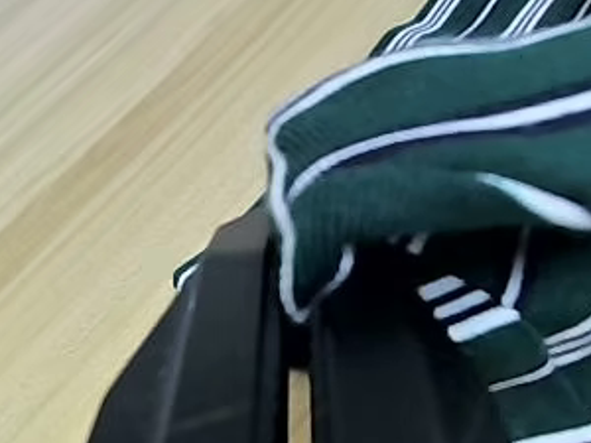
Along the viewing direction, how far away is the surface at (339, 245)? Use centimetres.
6.8 centimetres

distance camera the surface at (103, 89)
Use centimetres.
31.7 centimetres

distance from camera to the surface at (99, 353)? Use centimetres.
22.0 centimetres

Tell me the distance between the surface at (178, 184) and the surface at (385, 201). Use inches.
7.8 inches

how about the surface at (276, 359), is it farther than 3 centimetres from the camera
yes

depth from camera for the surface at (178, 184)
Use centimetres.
25.5 centimetres

